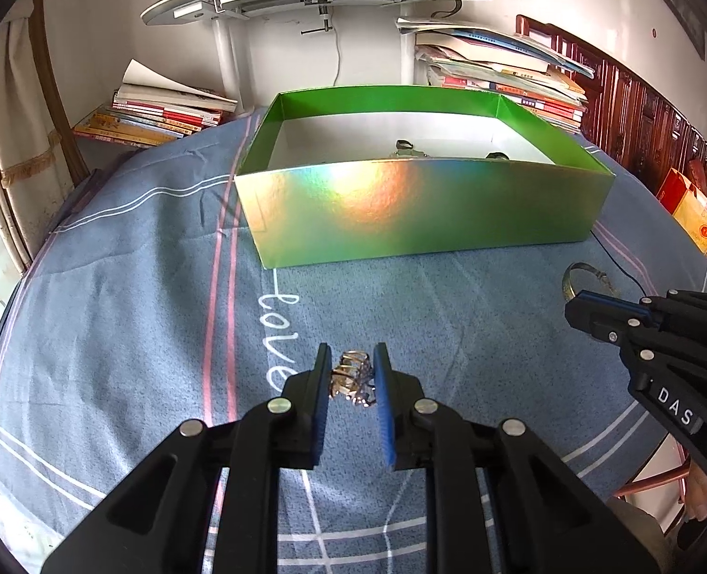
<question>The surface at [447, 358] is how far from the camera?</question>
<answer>0.147 m</answer>
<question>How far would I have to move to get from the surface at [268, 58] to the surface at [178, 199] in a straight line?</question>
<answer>0.405 m</answer>
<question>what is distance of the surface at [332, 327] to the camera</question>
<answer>0.162 m</answer>
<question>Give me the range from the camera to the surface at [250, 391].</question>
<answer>0.138 m</answer>
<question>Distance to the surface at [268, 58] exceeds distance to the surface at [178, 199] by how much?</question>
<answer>0.170 m</answer>
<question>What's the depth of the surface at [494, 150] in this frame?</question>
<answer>0.309 m</answer>
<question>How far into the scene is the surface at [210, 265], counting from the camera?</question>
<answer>0.197 m</answer>
